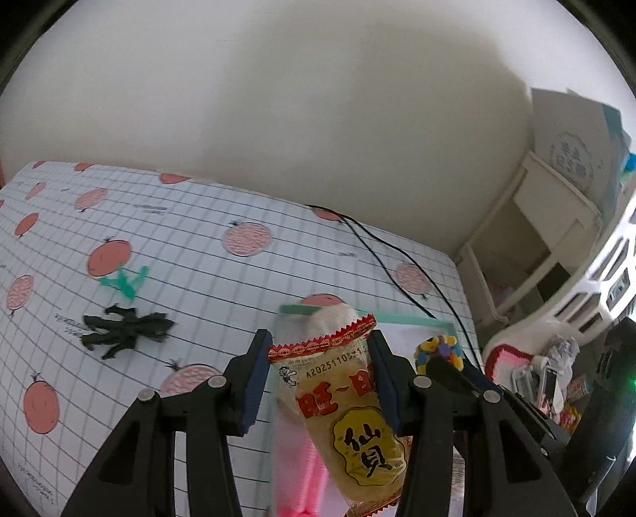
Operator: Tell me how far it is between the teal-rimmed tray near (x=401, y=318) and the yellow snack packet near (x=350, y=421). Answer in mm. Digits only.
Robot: 199
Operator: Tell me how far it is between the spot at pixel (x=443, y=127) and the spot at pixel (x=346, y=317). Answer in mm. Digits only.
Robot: 379
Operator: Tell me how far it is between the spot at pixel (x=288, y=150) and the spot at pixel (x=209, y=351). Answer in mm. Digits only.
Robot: 367
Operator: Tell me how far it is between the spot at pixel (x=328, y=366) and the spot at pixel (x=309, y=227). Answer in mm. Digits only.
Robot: 286
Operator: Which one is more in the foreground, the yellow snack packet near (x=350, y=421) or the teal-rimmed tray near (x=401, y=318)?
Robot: yellow snack packet
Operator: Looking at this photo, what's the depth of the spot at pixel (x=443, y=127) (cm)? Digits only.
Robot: 33.6
